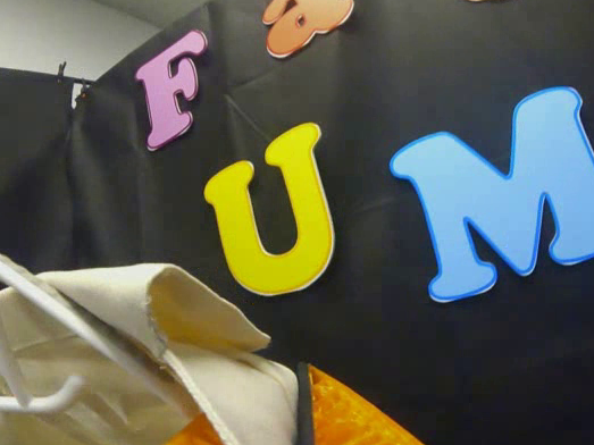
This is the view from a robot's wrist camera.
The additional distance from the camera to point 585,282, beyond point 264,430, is 30cm.
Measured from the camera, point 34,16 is 135cm away.
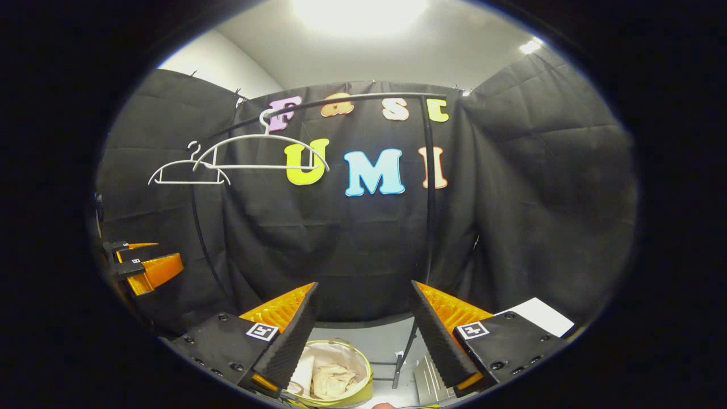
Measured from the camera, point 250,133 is 102cm away.
